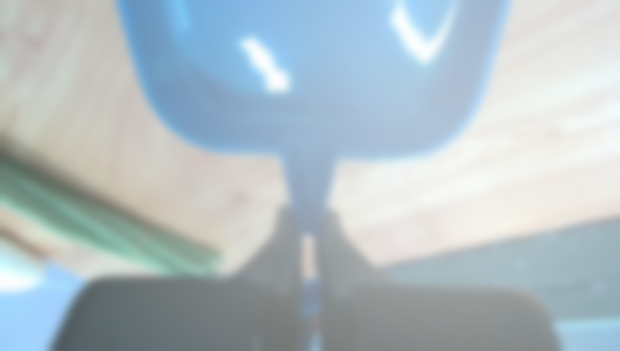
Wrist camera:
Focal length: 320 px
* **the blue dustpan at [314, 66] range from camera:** 5.0 inches
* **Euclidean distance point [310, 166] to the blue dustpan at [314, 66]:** 1.6 inches
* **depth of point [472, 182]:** 6.9 inches
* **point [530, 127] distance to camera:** 5.7 inches
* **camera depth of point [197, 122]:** 4.8 inches
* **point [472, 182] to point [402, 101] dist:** 3.0 inches
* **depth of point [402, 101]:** 5.1 inches
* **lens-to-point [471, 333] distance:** 1.2 inches
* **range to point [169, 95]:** 4.6 inches
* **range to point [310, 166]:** 4.8 inches
